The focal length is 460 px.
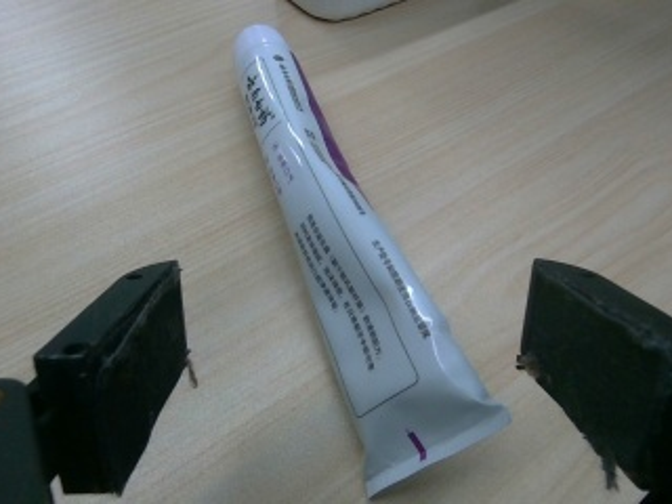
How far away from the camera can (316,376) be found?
14.3 centimetres

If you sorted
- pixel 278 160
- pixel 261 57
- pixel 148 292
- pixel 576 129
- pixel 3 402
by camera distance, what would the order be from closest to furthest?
pixel 3 402 < pixel 148 292 < pixel 278 160 < pixel 261 57 < pixel 576 129

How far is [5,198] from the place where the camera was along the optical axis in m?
0.178

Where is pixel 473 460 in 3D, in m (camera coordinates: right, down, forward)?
(0.039, 0.060, 0.132)

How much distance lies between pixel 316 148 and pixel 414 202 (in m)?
0.051

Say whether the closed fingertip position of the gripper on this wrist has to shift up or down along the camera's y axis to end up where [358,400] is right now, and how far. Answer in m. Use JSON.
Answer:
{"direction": "down", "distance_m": 0.034}

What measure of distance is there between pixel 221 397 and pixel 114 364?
0.250 ft

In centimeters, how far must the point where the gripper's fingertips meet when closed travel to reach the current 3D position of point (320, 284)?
3.2

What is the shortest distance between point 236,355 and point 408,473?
0.063 metres

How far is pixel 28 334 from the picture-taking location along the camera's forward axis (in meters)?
0.146

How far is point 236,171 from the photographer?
0.635 feet

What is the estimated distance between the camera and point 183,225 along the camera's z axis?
0.575 ft

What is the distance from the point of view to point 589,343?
0.076 m

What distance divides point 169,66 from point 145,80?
16 mm

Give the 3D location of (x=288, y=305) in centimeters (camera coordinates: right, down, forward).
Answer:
(-1.7, 1.9, 15.8)

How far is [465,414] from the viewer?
0.112 m

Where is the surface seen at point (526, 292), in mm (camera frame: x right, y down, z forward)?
(68, 15, 166)

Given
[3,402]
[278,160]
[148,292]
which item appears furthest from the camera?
[278,160]

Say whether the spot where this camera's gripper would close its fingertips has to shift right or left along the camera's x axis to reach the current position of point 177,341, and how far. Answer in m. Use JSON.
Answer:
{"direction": "left", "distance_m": 0.039}

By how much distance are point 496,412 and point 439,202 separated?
9.9cm

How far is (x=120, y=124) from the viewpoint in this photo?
20.7 centimetres

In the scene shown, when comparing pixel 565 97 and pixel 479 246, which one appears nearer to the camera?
pixel 479 246

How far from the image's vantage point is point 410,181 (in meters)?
0.195

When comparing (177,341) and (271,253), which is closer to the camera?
(177,341)

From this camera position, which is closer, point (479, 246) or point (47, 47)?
point (479, 246)

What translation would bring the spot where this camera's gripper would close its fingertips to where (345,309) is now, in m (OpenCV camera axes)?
(-0.003, 0.010, 0.022)

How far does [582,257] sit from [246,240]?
128 mm
